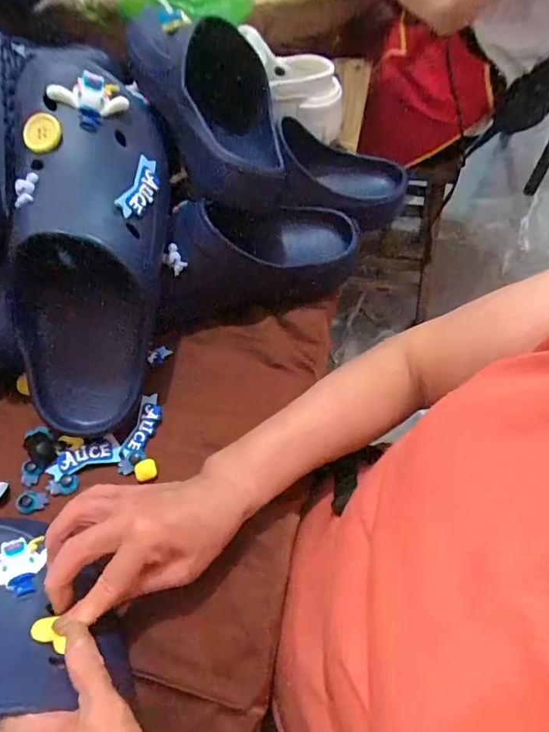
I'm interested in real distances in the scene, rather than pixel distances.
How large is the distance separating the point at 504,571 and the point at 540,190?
184.6 cm

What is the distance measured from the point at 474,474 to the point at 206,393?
0.875 ft

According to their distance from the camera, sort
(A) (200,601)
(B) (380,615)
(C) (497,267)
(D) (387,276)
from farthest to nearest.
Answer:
(C) (497,267)
(D) (387,276)
(A) (200,601)
(B) (380,615)

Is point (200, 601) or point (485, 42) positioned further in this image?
point (485, 42)

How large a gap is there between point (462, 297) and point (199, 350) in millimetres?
1243

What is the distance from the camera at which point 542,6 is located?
76.7cm

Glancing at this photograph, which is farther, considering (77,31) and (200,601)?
(77,31)

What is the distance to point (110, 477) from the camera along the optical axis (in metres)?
0.40

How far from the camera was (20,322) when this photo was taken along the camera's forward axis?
15.11 inches

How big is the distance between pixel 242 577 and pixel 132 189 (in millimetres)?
316

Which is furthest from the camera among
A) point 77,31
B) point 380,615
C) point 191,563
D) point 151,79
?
point 77,31

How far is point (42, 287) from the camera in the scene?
396 millimetres

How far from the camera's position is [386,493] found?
287 mm

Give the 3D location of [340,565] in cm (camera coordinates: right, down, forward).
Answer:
(4.5, 13.7, 30.8)

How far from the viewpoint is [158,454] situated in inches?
15.90

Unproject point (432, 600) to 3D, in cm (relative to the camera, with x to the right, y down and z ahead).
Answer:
(7.6, 11.2, 21.6)

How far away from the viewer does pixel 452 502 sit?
23.5cm

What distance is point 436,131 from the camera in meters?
0.88

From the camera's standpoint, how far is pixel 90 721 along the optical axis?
0.23 metres

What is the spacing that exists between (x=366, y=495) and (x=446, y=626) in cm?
11.2

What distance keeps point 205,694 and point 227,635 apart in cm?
4.0

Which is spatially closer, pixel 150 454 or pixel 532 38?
pixel 150 454

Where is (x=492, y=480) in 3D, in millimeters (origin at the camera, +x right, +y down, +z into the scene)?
(106, 56, 224)
